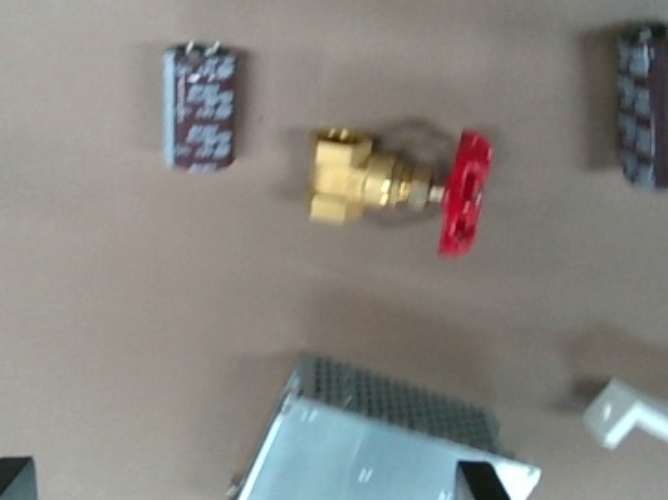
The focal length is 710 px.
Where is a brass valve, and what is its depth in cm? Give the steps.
Pixel: (354, 178)
Opposite edges: (312, 176), (432, 176)
Size in pixels = 432 - 312 = 120 px
Real size ≈ 5.0 cm
Depth = focal length * real size / size in pixels = 710 * 5.0 / 120 = 29.6 cm
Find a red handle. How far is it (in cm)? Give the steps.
Pixel: (473, 160)
Opposite edges: (451, 255), (476, 132)
Size in pixels = sqrt((476 - 451)^2 + (255 - 132)^2) = 126 px
Real size ≈ 5.0 cm
Depth = focal length * real size / size in pixels = 710 * 5.0 / 126 = 28.2 cm
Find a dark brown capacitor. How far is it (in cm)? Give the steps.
Pixel: (659, 72)
Opposite edges: (660, 24), (660, 191)
Size in pixels = 191 - 24 = 167 px
Real size ≈ 6.6 cm
Depth = focal length * real size / size in pixels = 710 * 6.6 / 167 = 28.1 cm
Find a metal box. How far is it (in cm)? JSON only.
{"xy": [346, 489], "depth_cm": 34.5}
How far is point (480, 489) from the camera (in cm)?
13.4
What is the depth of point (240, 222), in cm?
32.8
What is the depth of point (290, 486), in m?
0.345
